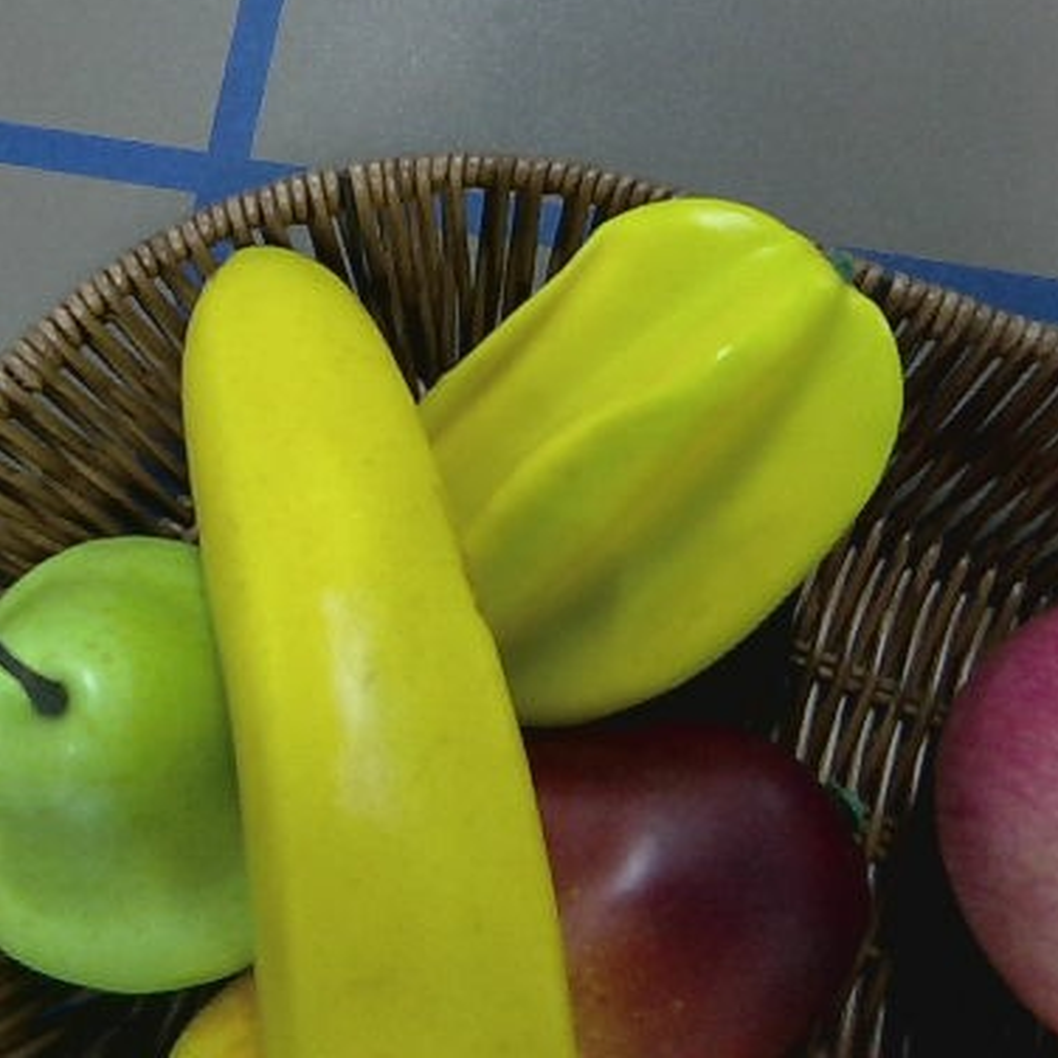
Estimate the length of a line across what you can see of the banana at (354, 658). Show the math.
Real size ≈ 3.6 cm
Endpoints: (227, 675), (489, 642)
Size in the image = sqrt((489 - 227)^2 + (675 - 642)^2) = 264 px
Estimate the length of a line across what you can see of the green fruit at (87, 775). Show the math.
Real size ≈ 6.7 cm
Endpoints: (60, 555), (114, 988)
Size in the image = sqrt((114 - 60)^2 + (988 - 555)^2) = 436 px
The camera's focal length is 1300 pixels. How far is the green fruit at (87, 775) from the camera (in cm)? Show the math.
Distance = focal length * real size / size in the image = 1300 * 6.7 / 436 = 20.0 cm
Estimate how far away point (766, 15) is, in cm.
29.7
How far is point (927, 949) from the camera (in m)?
0.242
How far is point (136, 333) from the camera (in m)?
0.250
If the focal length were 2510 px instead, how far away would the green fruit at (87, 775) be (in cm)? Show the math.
Distance = focal length * real size / size in the image = 2510 * 6.7 / 436 = 38.6 cm
